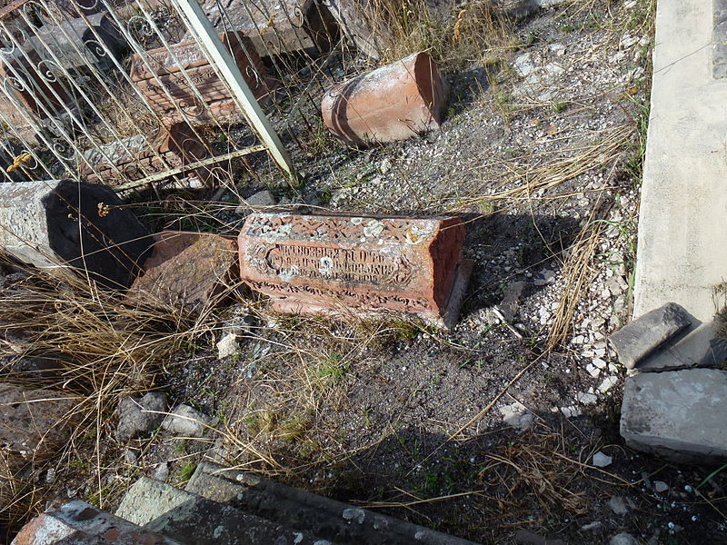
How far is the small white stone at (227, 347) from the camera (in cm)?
320.5
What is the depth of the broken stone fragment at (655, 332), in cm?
224.2
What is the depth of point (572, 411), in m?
2.328
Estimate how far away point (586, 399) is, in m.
2.357
